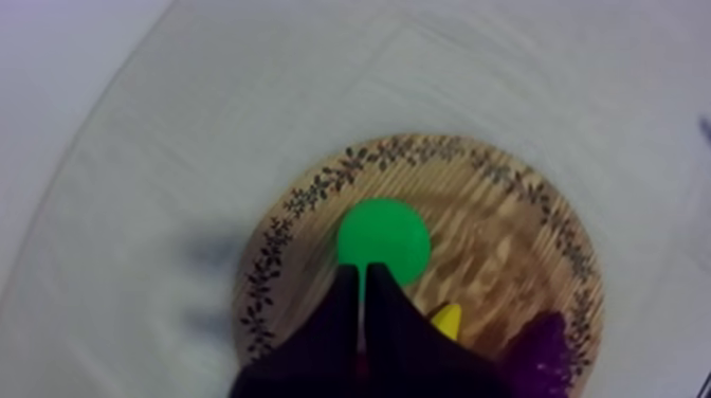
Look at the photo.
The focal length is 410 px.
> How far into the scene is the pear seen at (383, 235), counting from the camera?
281mm.
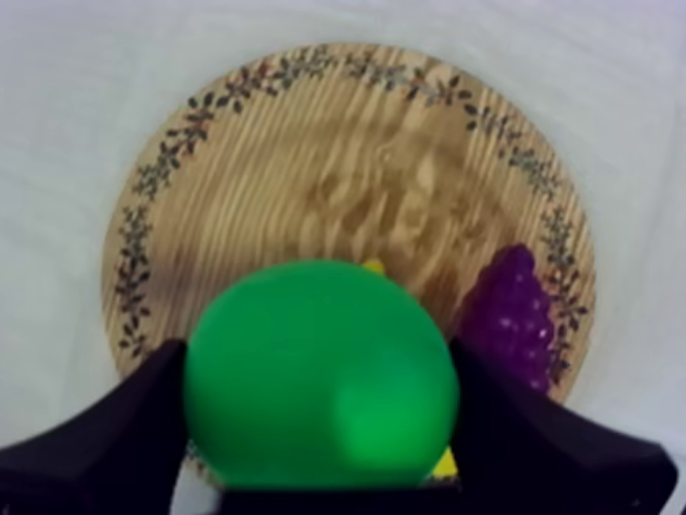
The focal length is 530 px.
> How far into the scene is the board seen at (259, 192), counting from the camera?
336mm.
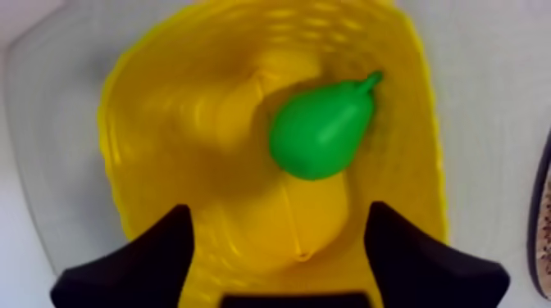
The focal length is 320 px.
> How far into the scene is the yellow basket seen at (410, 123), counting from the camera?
175mm.
